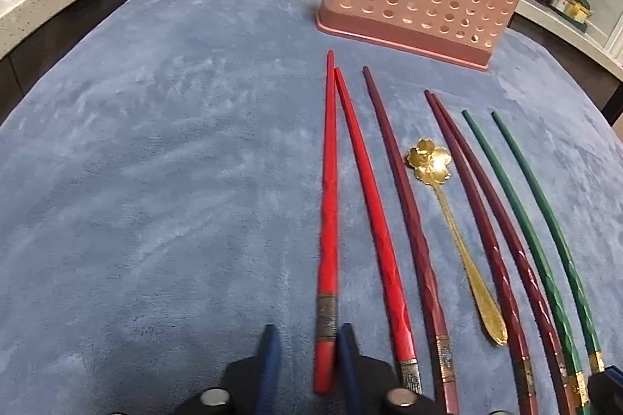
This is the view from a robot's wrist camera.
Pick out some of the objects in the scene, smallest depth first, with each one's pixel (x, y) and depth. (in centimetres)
red chopstick: [437, 330], 13.1 cm
red chopstick: [327, 305], 13.4 cm
red chopstick: [397, 309], 13.5 cm
gold flower spoon: [430, 163], 17.2 cm

